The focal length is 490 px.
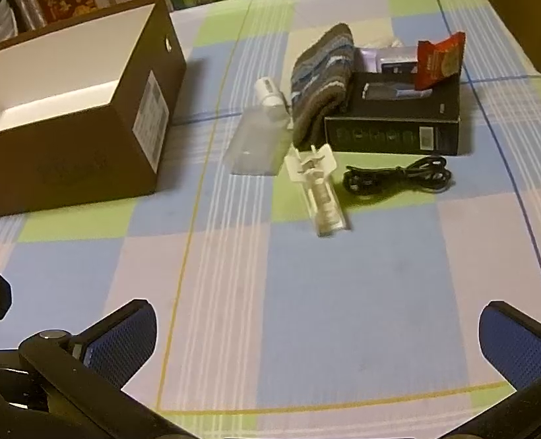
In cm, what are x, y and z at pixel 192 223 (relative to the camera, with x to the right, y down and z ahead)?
(-7.5, 0.5, 46.5)

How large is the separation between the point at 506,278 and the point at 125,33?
0.554 meters

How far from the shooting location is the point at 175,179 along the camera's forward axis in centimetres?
51.2

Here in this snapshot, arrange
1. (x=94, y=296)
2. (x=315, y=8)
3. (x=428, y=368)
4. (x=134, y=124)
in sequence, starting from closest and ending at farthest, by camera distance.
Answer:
1. (x=428, y=368)
2. (x=94, y=296)
3. (x=134, y=124)
4. (x=315, y=8)

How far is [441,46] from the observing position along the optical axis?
0.432 metres

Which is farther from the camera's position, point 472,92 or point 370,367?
point 472,92

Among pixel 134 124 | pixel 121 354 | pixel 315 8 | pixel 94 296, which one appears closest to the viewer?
pixel 121 354

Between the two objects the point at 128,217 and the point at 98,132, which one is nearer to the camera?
the point at 98,132

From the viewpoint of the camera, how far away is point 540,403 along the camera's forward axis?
0.210 feet

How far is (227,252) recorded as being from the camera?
43.2 cm

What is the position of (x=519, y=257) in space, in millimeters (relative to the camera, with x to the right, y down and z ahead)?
(197, 33, 356)

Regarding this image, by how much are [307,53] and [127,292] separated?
33.4 centimetres

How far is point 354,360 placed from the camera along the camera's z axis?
337mm

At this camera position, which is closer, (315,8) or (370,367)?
(370,367)

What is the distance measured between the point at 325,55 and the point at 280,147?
0.114m

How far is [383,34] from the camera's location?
0.610m

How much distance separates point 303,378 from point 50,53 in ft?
1.880

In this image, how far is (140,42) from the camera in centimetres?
49.4

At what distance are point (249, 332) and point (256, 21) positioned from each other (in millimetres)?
511

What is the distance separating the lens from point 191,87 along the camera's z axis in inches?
24.55

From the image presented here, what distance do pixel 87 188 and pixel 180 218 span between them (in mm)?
115

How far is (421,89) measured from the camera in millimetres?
449

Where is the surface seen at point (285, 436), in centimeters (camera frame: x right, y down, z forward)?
(0.7, 14.8, 31.1)
